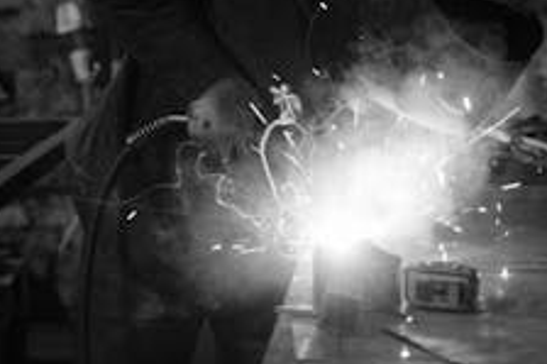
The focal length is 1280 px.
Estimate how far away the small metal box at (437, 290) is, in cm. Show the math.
Edge pixels: (404, 287), (479, 287)
True size ≈ 11.1 cm
Size in the image = 479 − 404 = 75 px
Depth = focal length × true size ÷ size in the image = 1280 × 11.1 ÷ 75 = 189.4 cm
